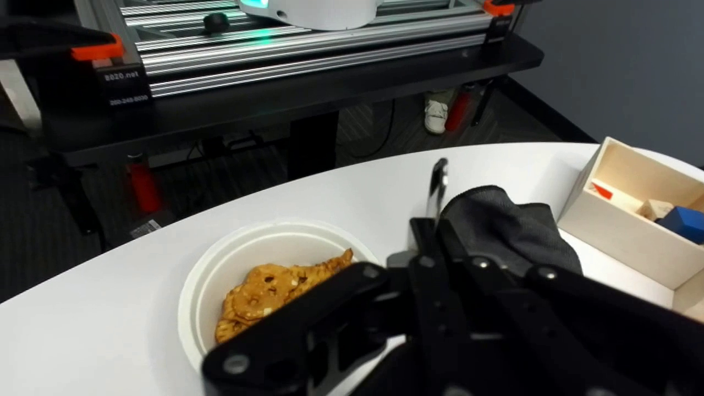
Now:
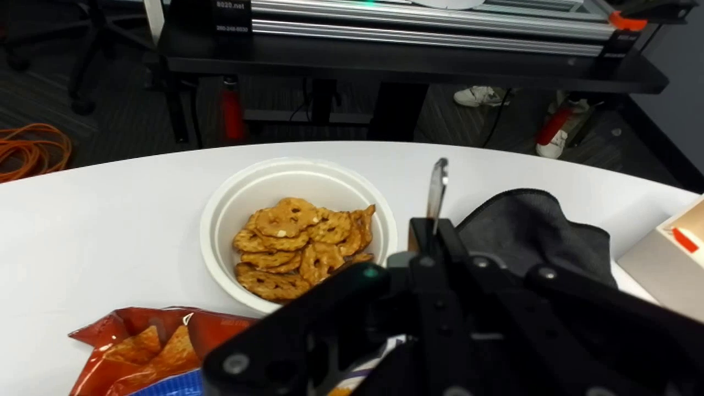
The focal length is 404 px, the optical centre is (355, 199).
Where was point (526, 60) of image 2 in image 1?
[428, 62]
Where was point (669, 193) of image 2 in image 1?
[570, 150]
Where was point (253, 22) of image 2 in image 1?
[151, 87]
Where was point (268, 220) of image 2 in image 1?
[246, 301]
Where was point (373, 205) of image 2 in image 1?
[349, 250]
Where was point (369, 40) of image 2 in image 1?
[280, 77]
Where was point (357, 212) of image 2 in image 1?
[333, 260]
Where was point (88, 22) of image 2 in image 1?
out of view
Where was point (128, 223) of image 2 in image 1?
[76, 360]
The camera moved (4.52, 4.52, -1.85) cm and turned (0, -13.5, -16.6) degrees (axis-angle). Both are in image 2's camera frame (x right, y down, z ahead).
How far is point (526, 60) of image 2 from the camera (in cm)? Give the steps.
Same point in image 1: (428, 62)
Lens distortion: small
Corrected for the turn = (428, 62) rotated by (0, 13.5, 16.6) degrees = (572, 93)
Shift in x = 572 - 526 = 46 px
Pixels from centre = 572 - 355 = 217 px
Depth = (focal length × move right - pixels from centre × move ahead) / shift = (404 × 4.52 - 217 × (-1.85)) / 46 = (1826.08 - (-401.45)) / 46 = 2227.53 / 46 = 48.4 cm
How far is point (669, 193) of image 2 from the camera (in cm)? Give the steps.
Same point in image 1: (570, 150)
Lens distortion: small
Corrected for the turn = (570, 150) rotated by (0, 13.5, 16.6) degrees = (718, 232)
Shift in x = 718 - 669 = 49 px
Pixels from centre = 718 - 355 = 363 px
Depth = (focal length × move right - pixels from centre × move ahead) / shift = (404 × 4.52 - 363 × (-1.85)) / 49 = (1826.08 - (-671.55)) / 49 = 2497.63 / 49 = 51.0 cm
